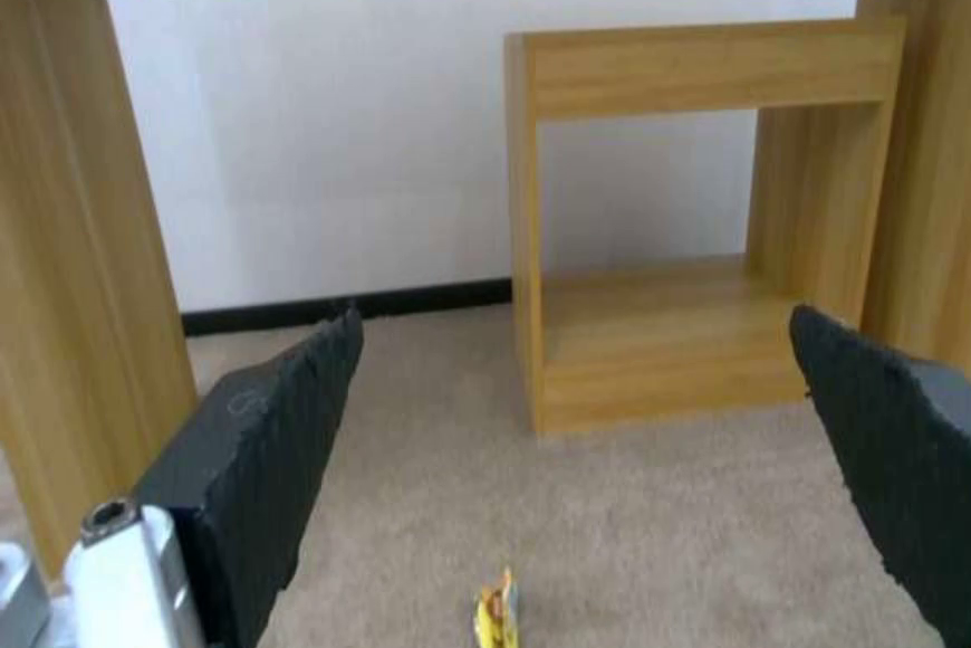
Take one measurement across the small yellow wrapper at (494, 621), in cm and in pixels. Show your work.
True size ≈ 4.9 cm
Endpoints: (473, 623), (516, 621)
Size in the image = √((516 - 473)² + (623 - 621)²) = 43 px
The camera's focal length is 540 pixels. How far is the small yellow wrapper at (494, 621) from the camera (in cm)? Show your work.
Distance = focal length · true size / size in the image = 540 · 4.9 / 43 = 61.5 cm
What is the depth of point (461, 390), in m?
1.018
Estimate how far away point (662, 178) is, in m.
1.292
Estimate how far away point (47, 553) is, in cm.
68.5
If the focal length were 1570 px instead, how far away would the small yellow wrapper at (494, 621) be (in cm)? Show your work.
Distance = focal length · true size / size in the image = 1570 · 4.9 / 43 = 178.9 cm
